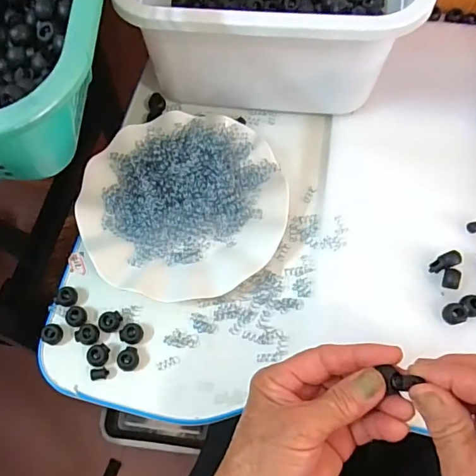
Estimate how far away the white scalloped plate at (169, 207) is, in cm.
41.4
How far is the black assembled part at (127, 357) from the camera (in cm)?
37.4
